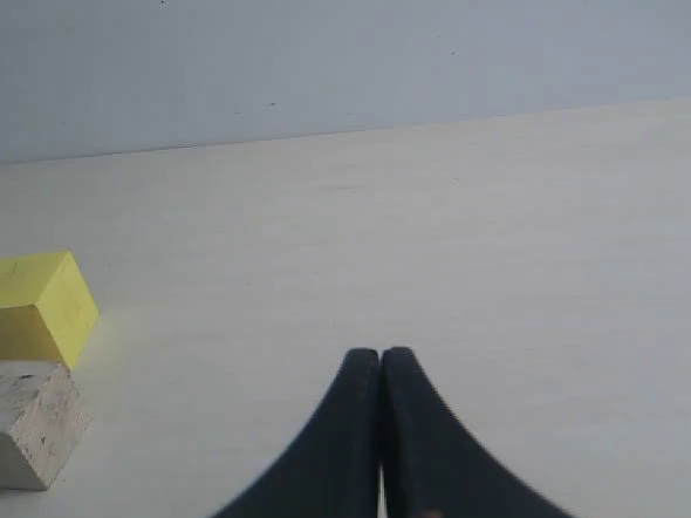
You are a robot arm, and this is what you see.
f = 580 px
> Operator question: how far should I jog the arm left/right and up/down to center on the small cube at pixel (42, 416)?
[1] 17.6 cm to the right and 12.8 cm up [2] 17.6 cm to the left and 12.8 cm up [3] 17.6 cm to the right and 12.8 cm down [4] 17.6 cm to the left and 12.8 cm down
4
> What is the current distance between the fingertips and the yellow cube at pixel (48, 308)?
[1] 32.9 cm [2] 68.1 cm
1
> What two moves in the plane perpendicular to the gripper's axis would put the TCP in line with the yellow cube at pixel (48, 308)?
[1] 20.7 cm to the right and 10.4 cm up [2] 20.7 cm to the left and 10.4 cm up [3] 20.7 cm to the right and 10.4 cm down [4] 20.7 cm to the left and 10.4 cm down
4
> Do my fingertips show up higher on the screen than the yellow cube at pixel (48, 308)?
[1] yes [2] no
2
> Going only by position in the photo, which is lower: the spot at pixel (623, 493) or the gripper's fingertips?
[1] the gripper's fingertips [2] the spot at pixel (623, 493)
2
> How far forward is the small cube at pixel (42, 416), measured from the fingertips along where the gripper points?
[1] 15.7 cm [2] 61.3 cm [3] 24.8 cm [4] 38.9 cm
1
